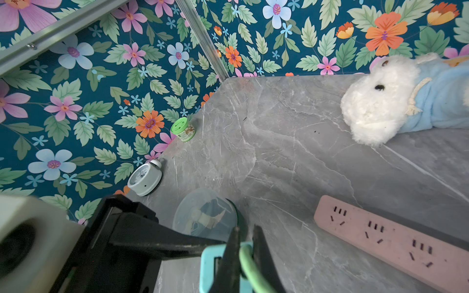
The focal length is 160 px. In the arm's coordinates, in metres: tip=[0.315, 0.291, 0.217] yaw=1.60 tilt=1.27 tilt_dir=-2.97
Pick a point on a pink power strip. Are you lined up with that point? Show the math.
Pink power strip: pixel (435, 261)
Where the gripper would land, going straight down: (305, 283)
Gap right in the image ≈ 0.141 m
Gap up in the image ≈ 0.008 m
Image right, in the arm's axes = (cos(yaw), sin(yaw)) = (cos(1.60), sin(1.60)) = (-0.029, 1.000)
Image up, in the arm's axes = (-sin(yaw), cos(yaw)) = (-1.000, -0.029)
Move = gap right × image right + gap up × image up = 0.141 × (-0.029, 1.000) + 0.008 × (-1.000, -0.029) = (-0.012, 0.141) m
Goal = tip + move = (0.315, 0.291) + (-0.012, 0.141) = (0.303, 0.432) m
Length of the move = √((-0.012)² + 0.141²) = 0.142 m
Lined up (within 0.02 m)? 0.142 ≥ 0.02, so no
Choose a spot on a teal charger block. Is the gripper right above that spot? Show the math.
Teal charger block: pixel (212, 254)
Where the gripper would land, going straight down: (305, 283)
Gap right in the image ≈ -0.020 m
Gap up in the image ≈ -0.007 m (as if seen from straight overhead; perspective puts the point's pixel above the landing spot)
Image right, in the arm's axes = (cos(yaw), sin(yaw)) = (cos(1.60), sin(1.60)) = (-0.029, 1.000)
Image up, in the arm's axes = (-sin(yaw), cos(yaw)) = (-1.000, -0.029)
Move = gap right × image right + gap up × image up = -0.020 × (-0.029, 1.000) + (-0.007) × (-1.000, -0.029) = (0.008, -0.020) m
Goal = tip + move = (0.315, 0.291) + (0.008, -0.020) = (0.323, 0.271) m
Length of the move = √(0.008² + (-0.020)²) = 0.022 m
Lined up (within 0.02 m)? 0.022 ≥ 0.02, so no
